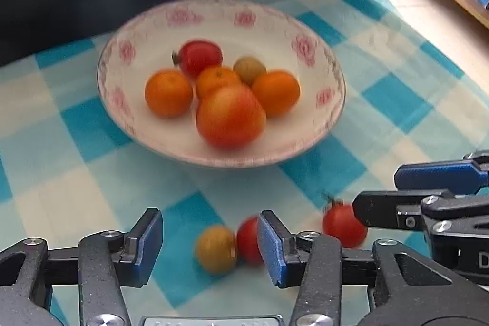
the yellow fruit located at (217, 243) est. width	23 millimeters
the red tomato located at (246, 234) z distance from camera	191 millimeters
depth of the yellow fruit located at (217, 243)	185 millimeters
